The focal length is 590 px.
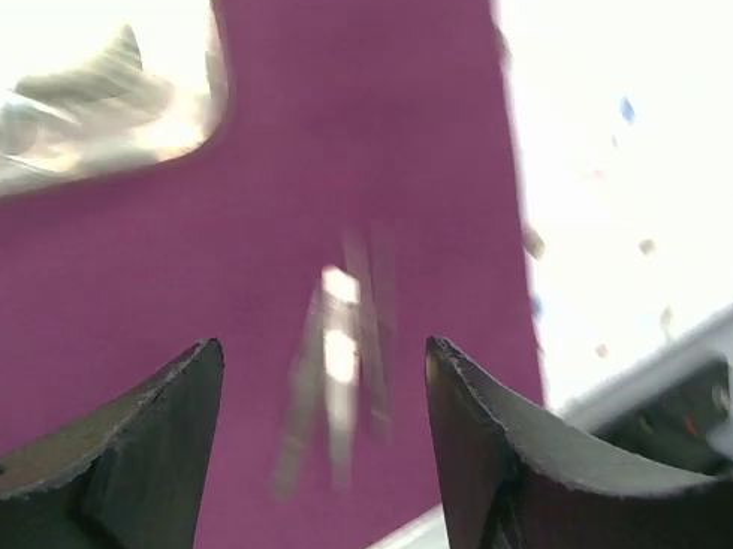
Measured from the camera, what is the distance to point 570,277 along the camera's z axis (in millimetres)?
388

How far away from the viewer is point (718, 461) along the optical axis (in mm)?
451

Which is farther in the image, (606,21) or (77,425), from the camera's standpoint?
(606,21)

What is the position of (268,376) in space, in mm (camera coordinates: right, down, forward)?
(-53, 54, 315)

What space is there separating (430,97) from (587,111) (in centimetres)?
11.2

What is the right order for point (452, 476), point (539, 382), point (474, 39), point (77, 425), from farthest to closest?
point (539, 382) → point (474, 39) → point (452, 476) → point (77, 425)

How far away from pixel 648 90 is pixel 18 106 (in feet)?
1.163

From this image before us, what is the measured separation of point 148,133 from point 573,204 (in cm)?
25.8

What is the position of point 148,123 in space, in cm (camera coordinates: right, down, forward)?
(-9.5, -6.6, 25.0)

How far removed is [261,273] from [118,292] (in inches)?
2.67

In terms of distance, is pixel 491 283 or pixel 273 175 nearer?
pixel 273 175

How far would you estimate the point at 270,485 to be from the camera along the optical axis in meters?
0.336

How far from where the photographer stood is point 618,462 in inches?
2.87

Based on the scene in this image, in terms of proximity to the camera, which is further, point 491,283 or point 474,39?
point 491,283

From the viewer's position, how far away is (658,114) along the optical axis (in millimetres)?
378

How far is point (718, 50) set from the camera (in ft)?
1.257

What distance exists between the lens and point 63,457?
7.7 centimetres

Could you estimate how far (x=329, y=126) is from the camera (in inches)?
11.33

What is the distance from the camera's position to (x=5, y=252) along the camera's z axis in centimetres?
24.5

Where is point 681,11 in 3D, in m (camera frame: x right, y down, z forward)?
(0.199, -0.167, 0.361)

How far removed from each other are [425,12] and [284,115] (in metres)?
0.091

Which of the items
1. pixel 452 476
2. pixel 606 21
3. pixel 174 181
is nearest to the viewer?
pixel 452 476

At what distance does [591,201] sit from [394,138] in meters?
0.151
